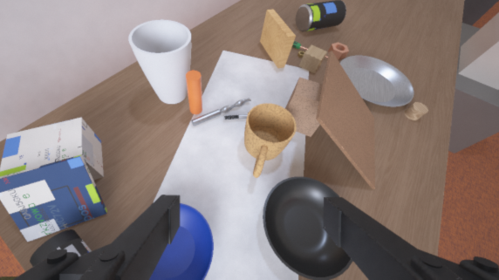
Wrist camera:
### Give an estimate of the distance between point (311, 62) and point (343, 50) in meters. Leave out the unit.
0.126

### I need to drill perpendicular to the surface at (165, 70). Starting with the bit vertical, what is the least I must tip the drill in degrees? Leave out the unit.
84

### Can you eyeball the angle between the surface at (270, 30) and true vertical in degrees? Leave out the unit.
0

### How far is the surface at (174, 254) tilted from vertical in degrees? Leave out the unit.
90

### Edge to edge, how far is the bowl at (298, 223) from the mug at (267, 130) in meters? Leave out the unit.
0.023

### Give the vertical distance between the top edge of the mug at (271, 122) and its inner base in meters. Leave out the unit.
0.056

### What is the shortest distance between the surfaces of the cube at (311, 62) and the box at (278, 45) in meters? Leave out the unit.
0.037

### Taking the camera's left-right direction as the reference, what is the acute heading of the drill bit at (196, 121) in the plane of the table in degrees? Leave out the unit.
34

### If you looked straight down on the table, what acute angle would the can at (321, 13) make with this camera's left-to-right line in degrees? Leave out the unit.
25

